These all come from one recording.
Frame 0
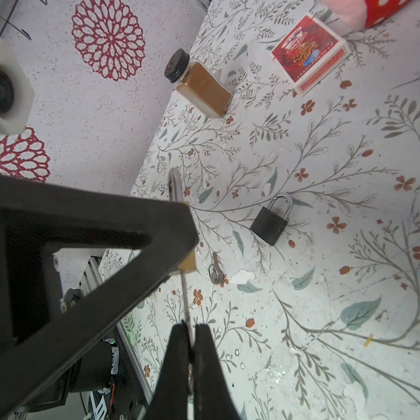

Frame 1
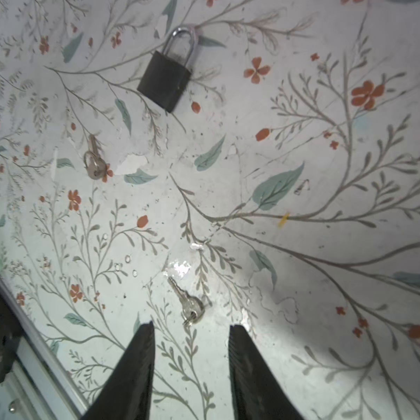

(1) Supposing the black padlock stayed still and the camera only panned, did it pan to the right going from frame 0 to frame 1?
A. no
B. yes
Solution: B
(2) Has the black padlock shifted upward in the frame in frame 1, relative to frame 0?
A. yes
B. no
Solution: A
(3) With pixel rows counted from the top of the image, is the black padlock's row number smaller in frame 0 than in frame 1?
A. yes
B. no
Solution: B
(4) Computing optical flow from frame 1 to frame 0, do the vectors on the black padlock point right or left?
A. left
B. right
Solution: B
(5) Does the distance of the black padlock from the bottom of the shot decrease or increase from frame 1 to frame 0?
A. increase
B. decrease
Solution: B
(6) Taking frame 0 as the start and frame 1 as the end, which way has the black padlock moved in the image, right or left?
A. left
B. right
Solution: A
